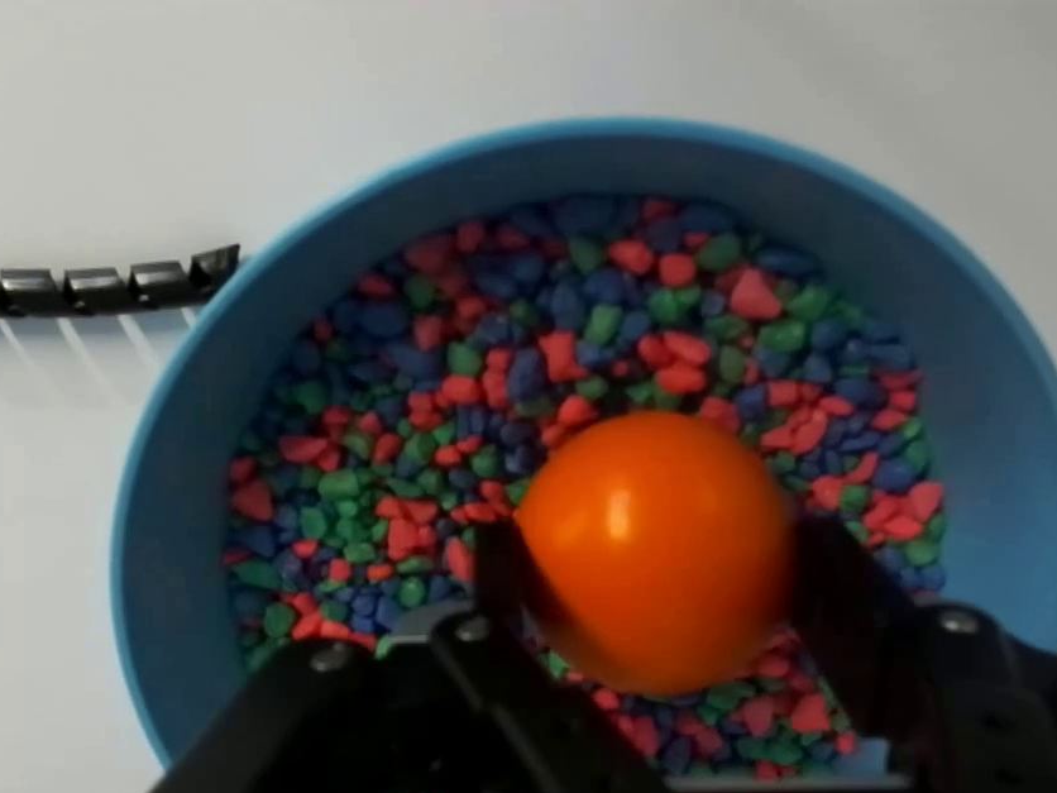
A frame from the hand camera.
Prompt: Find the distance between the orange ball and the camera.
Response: 15.3 centimetres

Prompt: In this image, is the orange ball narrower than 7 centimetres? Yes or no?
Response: yes

